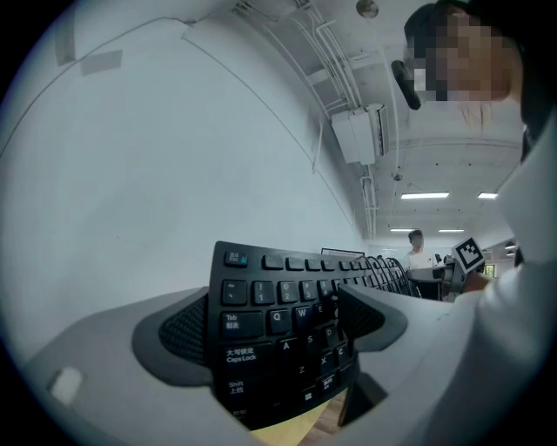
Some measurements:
[INFO] deeper of point column 360, row 314 and point column 332, row 284: point column 332, row 284
[INFO] the keyboard at column 279, row 322 depth: 79 millimeters
[INFO] point column 282, row 297 depth from viewpoint: 91 millimeters
[INFO] point column 258, row 301 z-depth: 83 millimeters
[INFO] sensor-to-point column 260, row 343 distance: 67 millimeters
[INFO] viewer distance to point column 240, row 286: 85 millimeters
